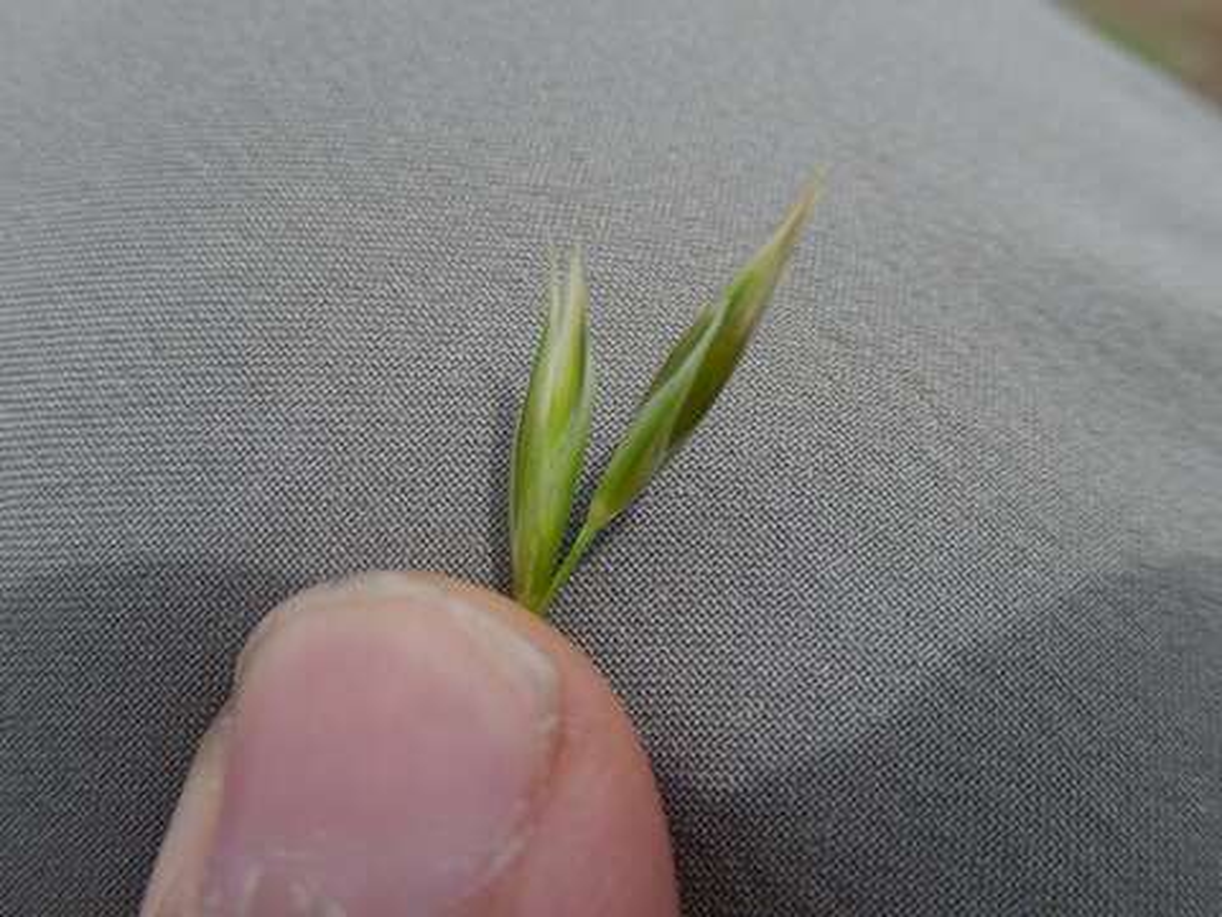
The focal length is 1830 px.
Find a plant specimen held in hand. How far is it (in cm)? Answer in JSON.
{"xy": [642, 434], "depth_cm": 6.8}
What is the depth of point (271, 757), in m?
0.064
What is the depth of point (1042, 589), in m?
0.071
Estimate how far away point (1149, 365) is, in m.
0.080
